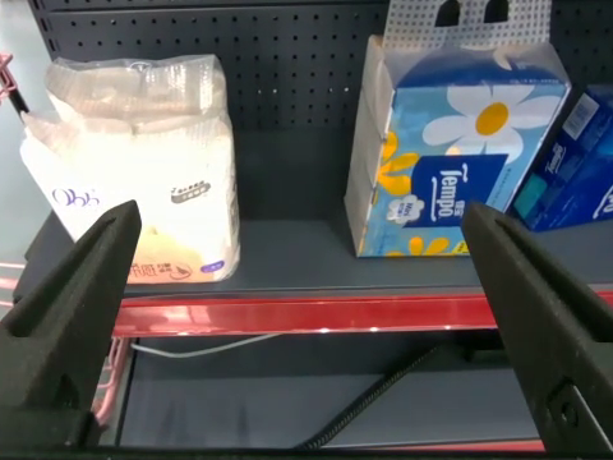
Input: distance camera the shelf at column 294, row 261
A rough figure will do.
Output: It's 0.45 m away.
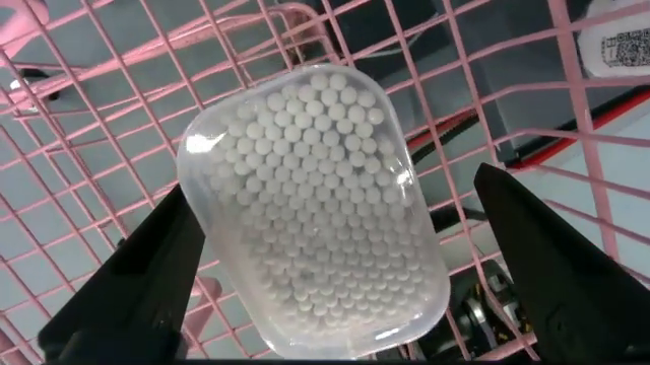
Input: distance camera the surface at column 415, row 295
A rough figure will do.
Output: It's 0.11 m away.
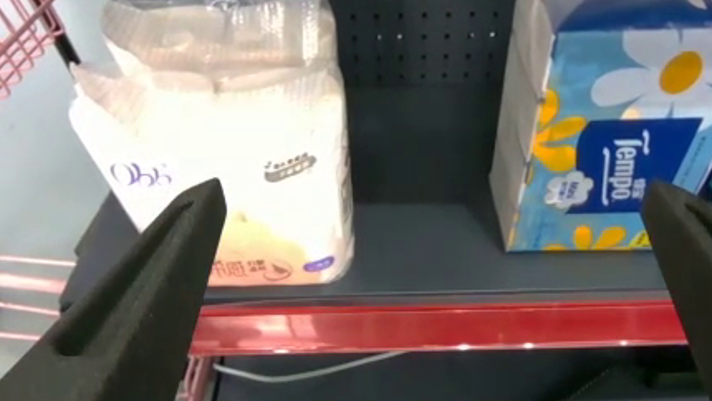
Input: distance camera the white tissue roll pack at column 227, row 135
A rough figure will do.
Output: It's 0.33 m away.
